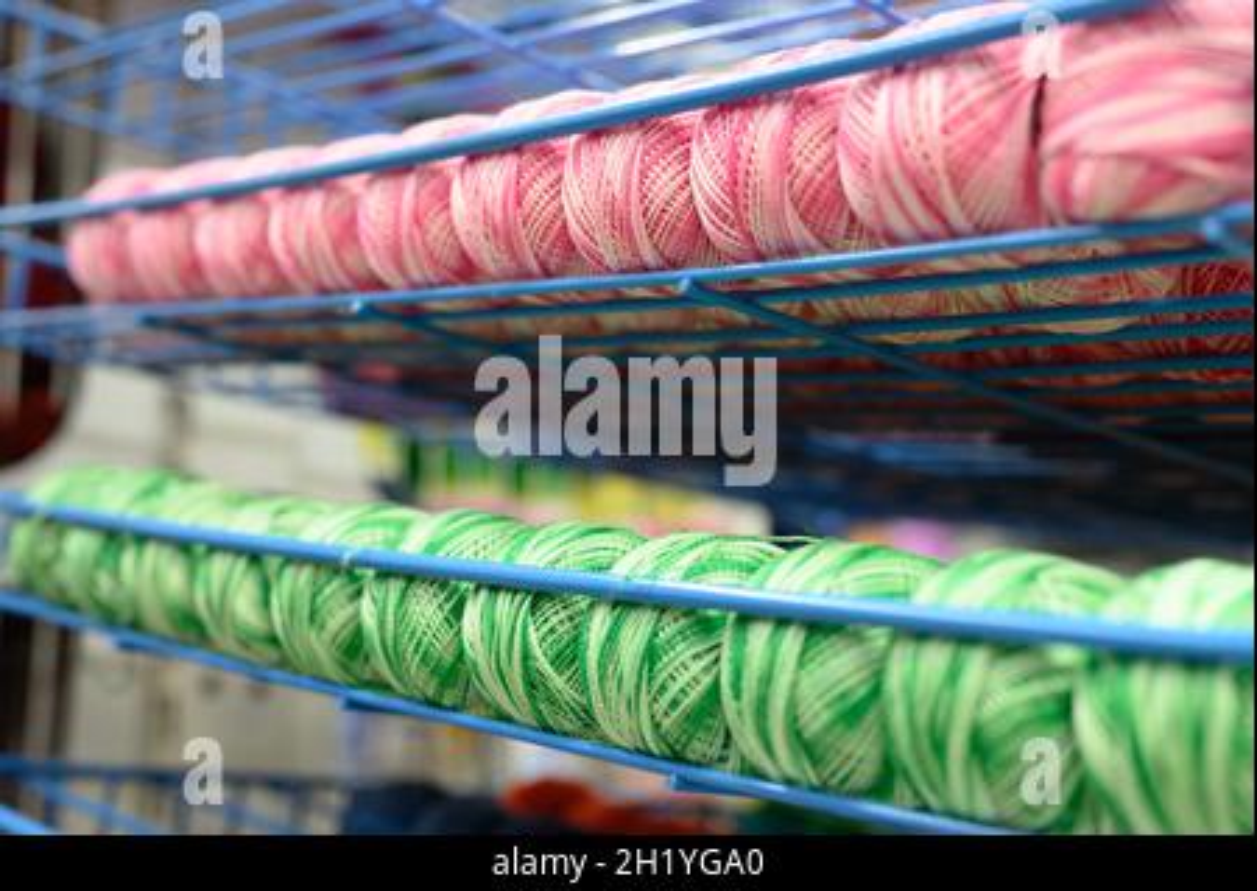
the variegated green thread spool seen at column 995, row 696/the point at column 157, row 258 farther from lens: The point at column 157, row 258.
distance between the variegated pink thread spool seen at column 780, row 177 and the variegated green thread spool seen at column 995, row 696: 5.3 in.
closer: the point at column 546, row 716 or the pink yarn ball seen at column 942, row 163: The pink yarn ball seen at column 942, row 163.
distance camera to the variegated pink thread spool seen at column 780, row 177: 19.6 in.
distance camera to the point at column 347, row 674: 23.4 in.
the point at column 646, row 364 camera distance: 27.0 in.
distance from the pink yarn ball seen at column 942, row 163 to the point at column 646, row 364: 9.4 in.
